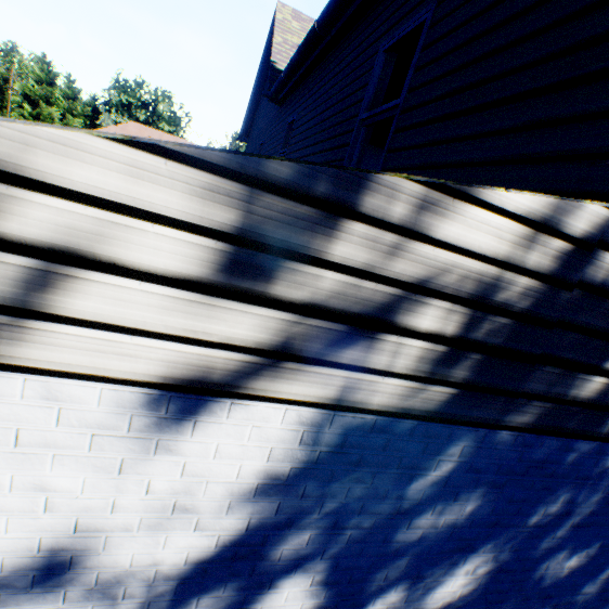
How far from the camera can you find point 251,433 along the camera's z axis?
3.91 feet

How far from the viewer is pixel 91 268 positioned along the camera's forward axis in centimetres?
90

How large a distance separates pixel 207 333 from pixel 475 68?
2397 mm

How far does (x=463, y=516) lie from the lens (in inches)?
64.5

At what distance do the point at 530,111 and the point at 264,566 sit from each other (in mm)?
2422

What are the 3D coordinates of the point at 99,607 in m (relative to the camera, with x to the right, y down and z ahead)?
(-0.74, 1.09, 1.27)

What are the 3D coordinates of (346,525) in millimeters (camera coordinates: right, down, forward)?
(175, 917, 1456)

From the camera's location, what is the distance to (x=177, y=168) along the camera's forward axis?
0.88 m

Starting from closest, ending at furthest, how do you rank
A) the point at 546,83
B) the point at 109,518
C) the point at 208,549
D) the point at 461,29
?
the point at 109,518 → the point at 208,549 → the point at 546,83 → the point at 461,29

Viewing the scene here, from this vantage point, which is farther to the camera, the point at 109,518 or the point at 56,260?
the point at 109,518

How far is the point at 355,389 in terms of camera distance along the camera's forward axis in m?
1.24

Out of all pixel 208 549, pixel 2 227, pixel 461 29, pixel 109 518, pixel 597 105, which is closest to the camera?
pixel 2 227

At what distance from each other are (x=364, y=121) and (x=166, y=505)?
397 cm

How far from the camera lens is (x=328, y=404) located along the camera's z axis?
4.05 feet

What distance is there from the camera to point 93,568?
3.97 feet

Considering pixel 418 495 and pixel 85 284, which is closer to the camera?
pixel 85 284

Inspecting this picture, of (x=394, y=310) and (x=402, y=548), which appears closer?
(x=394, y=310)

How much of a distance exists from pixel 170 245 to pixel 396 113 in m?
3.01

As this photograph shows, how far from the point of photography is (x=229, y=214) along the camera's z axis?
3.10 feet

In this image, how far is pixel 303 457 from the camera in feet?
4.21

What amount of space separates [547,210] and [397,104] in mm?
2403

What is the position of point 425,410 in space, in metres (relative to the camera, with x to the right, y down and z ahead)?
(0.47, 0.41, 1.36)

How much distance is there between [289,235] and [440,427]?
101 cm
